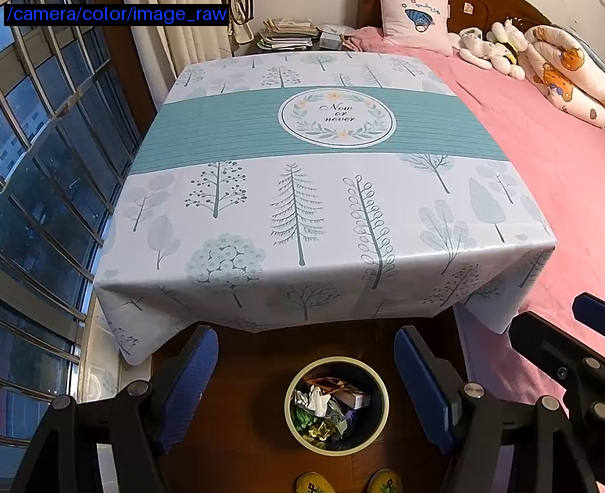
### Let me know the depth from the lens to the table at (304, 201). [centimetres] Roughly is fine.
35cm

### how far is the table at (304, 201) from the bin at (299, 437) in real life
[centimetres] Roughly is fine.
50cm

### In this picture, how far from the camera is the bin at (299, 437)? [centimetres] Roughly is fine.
53cm

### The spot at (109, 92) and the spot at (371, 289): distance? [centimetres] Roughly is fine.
94cm

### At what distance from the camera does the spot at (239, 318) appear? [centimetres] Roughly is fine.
39cm

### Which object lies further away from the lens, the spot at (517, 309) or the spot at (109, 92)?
the spot at (109, 92)

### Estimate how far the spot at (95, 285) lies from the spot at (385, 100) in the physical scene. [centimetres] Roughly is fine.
57cm

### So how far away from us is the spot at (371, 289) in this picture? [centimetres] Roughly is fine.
35cm

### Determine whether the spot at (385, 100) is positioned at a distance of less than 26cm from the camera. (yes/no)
no

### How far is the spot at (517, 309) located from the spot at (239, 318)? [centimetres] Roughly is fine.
47cm

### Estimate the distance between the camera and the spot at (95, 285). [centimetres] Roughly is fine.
29cm

